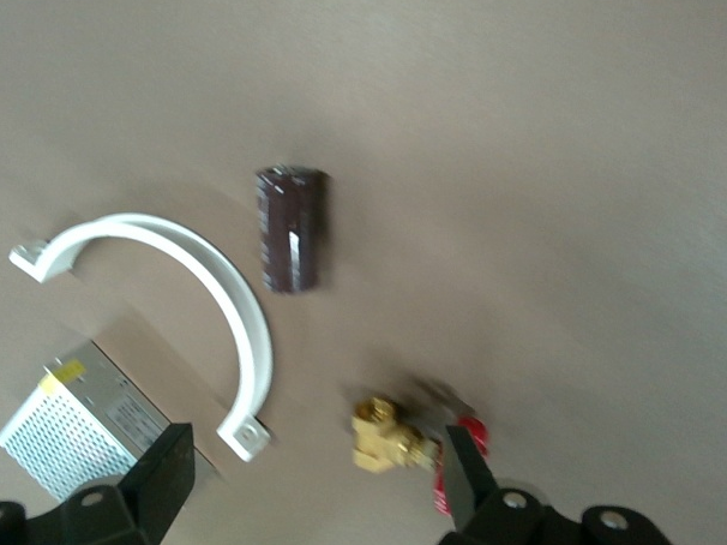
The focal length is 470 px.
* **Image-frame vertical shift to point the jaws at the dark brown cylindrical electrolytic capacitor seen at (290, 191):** up
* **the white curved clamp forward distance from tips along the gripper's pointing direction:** 12.3 cm
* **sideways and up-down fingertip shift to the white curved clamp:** left: 17.5 cm / up: 6.3 cm
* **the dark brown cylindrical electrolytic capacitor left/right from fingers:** left: 1.7 cm
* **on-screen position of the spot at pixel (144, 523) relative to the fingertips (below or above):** below
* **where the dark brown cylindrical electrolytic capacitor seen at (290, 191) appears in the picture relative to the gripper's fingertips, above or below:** above
